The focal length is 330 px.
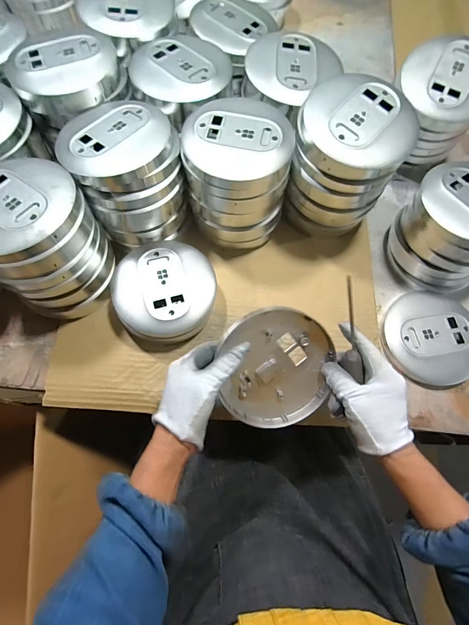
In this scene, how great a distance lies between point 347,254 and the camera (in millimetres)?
521

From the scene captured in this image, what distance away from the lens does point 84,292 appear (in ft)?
1.47

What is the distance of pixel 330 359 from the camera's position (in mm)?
379

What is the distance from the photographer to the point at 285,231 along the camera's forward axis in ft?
1.73

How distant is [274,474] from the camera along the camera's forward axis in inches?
17.90

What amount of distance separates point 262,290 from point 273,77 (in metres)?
0.28

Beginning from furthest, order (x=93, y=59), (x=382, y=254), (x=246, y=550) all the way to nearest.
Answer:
(x=382, y=254) → (x=93, y=59) → (x=246, y=550)

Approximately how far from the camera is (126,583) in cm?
27.1

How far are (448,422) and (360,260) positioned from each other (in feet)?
0.83

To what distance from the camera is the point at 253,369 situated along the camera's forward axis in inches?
14.93

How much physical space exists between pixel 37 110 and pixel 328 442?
0.62 m

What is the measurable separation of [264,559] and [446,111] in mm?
603

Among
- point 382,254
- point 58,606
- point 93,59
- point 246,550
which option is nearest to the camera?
point 58,606

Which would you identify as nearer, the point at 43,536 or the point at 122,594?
the point at 122,594

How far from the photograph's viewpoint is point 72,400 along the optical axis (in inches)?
17.03

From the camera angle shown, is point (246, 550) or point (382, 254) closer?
point (246, 550)

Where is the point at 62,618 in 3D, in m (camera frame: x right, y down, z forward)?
(-0.134, 0.238, 0.259)

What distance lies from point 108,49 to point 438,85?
1.454 ft

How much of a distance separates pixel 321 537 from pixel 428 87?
2.014 ft

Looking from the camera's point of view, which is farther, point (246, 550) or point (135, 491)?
point (246, 550)

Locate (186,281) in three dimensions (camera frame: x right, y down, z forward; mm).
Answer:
(-63, -41, 439)

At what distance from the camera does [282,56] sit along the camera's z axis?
449mm

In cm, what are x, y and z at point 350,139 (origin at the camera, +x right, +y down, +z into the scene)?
(13.1, -19.5, 37.4)
